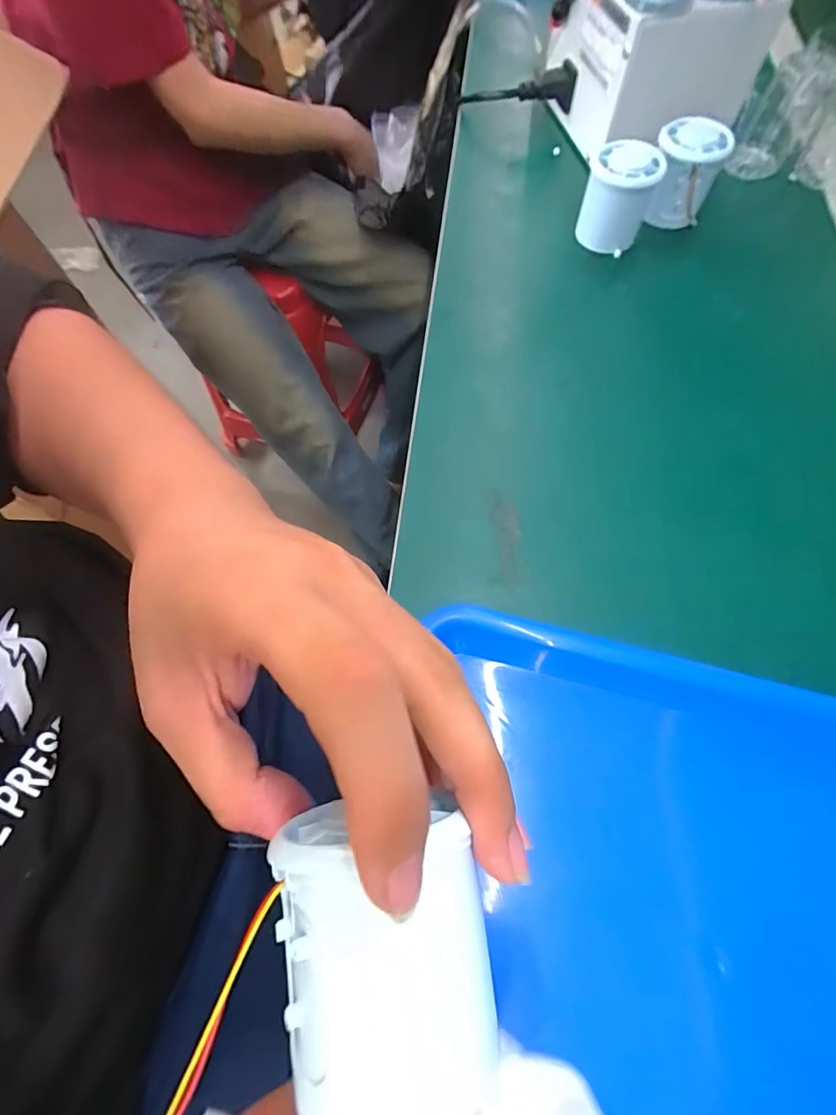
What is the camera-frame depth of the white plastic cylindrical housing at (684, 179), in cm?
39.2
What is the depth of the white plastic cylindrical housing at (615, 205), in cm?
38.5
